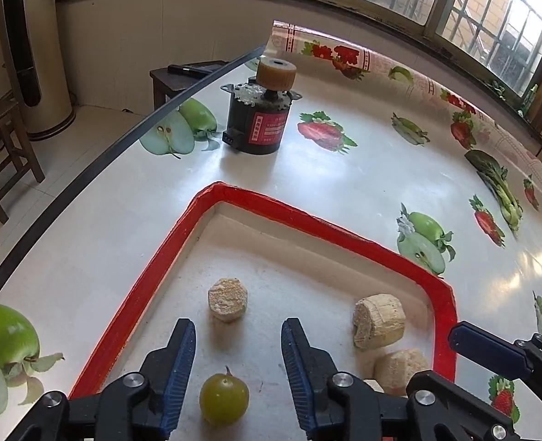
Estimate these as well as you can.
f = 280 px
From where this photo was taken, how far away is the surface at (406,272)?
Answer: 7.6 inches
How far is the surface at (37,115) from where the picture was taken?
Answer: 47.0 inches
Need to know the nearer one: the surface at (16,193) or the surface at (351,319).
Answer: the surface at (351,319)
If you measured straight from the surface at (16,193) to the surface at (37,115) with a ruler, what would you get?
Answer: 21.8 inches
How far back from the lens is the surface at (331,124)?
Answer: 13.9 inches
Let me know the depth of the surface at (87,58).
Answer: 50.5 inches
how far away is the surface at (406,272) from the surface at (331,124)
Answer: 9.1 inches
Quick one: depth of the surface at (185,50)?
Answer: 47.7 inches
